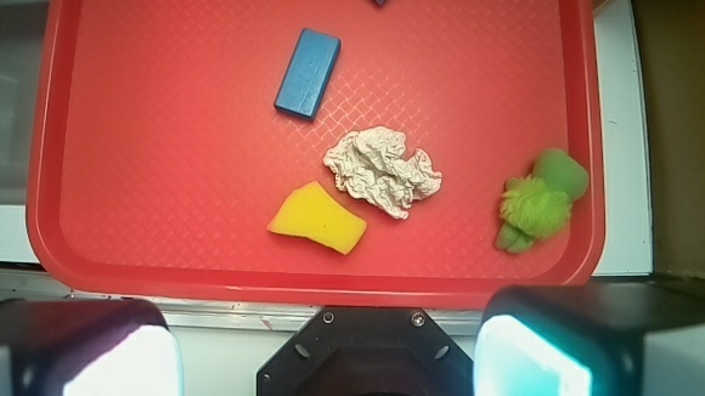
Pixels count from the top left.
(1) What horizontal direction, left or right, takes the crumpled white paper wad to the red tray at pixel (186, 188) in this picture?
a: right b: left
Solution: b
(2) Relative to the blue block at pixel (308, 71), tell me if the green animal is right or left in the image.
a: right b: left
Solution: a
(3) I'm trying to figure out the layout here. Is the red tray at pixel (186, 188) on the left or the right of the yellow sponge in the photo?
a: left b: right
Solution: a
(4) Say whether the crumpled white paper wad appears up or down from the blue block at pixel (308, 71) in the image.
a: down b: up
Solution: a
